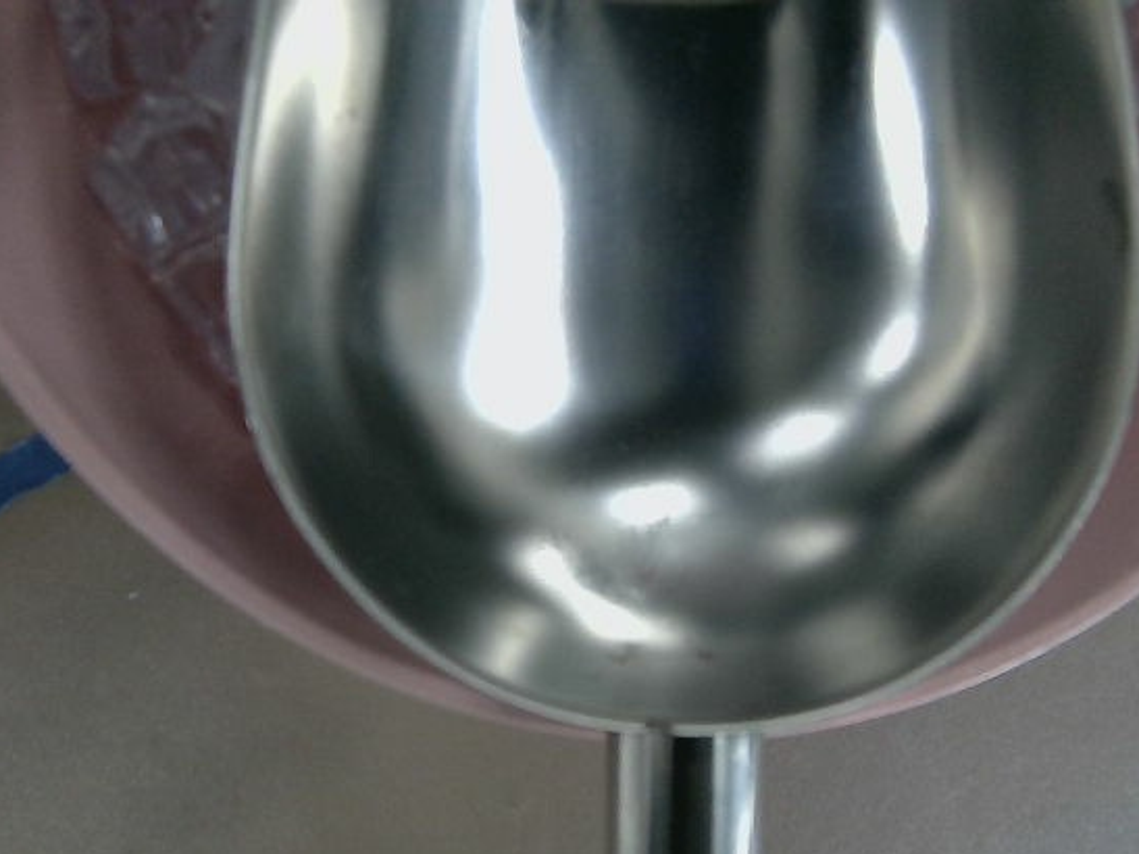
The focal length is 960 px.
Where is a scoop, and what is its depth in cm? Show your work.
Pixel: (688, 342)
Endpoints: (286, 499), (1092, 499)
Size in pixels = 1092 - 286 = 806 px
True size ≈ 9.6 cm
Depth = focal length × true size / size in pixels = 960 × 9.6 / 806 = 11.4 cm
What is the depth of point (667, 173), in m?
0.12
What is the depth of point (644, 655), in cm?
11.2
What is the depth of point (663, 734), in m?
0.11
